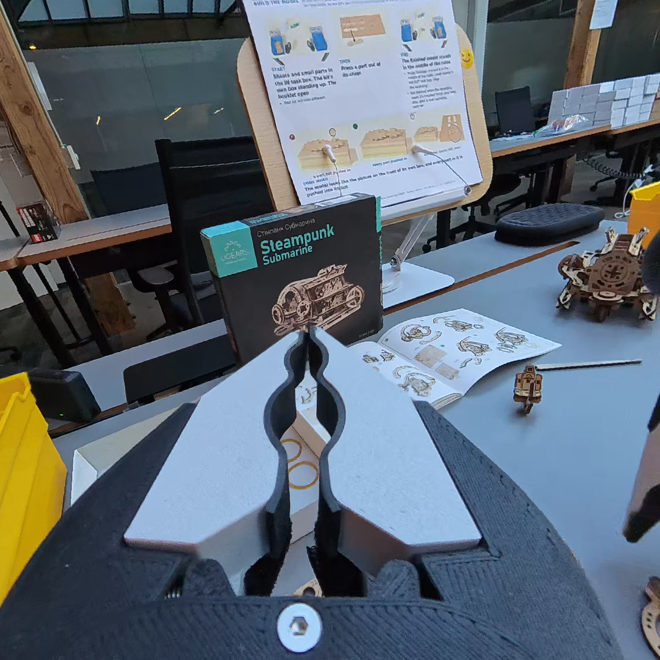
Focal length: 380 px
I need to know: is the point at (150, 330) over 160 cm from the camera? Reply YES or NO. YES.
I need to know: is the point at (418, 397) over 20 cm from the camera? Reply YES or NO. YES.
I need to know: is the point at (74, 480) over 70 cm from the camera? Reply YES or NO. NO.
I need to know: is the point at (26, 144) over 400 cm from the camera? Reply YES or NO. NO.
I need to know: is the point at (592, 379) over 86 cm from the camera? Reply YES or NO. NO.
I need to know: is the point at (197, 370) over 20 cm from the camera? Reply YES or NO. YES.
